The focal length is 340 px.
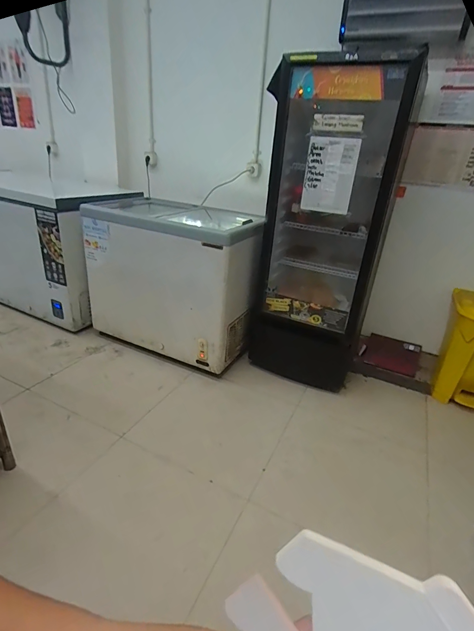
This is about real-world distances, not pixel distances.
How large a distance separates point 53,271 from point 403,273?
2122 millimetres

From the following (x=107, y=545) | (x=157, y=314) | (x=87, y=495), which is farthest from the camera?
(x=157, y=314)

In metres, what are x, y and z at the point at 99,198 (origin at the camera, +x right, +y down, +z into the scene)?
(-0.800, -0.681, 2.005)

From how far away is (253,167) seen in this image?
6.939ft

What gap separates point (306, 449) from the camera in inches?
60.40

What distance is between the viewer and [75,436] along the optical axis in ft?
5.148

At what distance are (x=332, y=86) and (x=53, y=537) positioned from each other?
190.2 cm

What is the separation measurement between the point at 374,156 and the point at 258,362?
1.184 meters

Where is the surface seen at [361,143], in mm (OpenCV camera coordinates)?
(489, -675, 1355)

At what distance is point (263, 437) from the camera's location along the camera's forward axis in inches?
62.48

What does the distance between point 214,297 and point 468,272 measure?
1.458m

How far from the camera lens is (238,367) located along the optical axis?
1.977m

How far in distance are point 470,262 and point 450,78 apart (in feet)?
3.048

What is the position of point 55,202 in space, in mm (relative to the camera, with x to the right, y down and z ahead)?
(-978, -611, 1858)

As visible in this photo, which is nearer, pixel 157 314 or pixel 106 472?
pixel 106 472

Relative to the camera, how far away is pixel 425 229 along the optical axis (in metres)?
1.933

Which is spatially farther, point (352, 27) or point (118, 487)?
point (352, 27)

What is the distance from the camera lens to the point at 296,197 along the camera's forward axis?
164.7cm

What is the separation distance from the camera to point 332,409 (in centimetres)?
175.7

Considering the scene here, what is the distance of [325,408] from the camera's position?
5.759 ft

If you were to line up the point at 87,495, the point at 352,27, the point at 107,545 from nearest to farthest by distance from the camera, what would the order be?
the point at 107,545
the point at 87,495
the point at 352,27

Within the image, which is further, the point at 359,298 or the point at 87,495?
the point at 359,298

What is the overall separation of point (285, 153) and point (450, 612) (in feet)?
5.447
